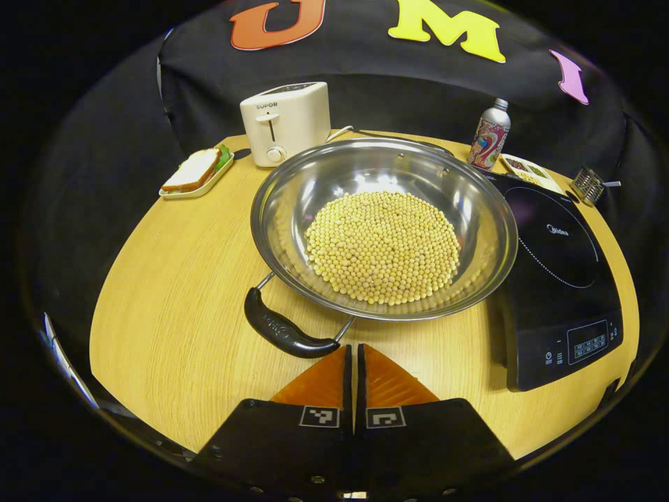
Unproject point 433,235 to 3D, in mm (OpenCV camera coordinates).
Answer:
(113, -21, 236)

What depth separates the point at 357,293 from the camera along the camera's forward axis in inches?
7.93

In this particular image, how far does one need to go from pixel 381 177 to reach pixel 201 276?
27.5cm

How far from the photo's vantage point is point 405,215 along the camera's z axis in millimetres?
257

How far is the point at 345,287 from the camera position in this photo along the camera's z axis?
20.7cm

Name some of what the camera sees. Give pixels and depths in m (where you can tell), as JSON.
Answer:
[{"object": "compartment dish", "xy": [530, 169], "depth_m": 0.351}, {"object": "sandwich tray", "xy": [196, 174], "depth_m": 0.339}, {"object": "steel pot", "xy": [382, 223], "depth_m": 0.252}, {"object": "white toaster", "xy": [284, 122], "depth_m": 0.296}, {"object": "black induction cooktop", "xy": [562, 279]}, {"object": "printed bottle", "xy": [490, 134], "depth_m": 0.292}]

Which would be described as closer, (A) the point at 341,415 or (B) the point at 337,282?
(A) the point at 341,415

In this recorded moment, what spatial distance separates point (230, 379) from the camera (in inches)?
6.39

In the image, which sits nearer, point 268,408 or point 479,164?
point 268,408

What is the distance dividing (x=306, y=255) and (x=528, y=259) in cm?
23.7

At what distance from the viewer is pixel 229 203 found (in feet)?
1.076

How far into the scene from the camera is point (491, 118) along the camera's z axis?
0.266 m

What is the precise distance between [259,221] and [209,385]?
190 mm

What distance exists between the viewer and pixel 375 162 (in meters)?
0.274

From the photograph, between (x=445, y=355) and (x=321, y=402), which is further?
(x=445, y=355)

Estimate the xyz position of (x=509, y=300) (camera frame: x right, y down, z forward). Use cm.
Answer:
(15.0, 4.9, 14.5)

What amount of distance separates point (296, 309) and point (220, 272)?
112 millimetres

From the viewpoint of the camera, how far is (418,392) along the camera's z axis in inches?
3.14
